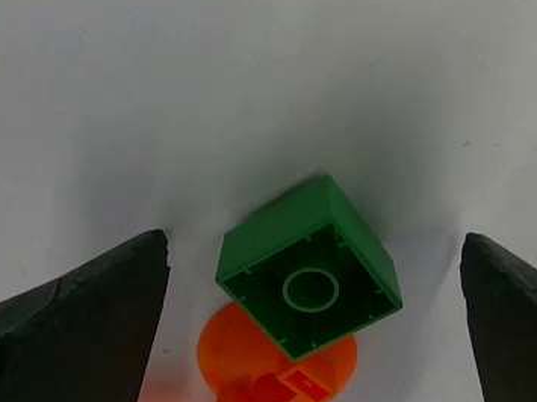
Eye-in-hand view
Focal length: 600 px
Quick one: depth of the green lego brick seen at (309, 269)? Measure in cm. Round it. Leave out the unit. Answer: 13
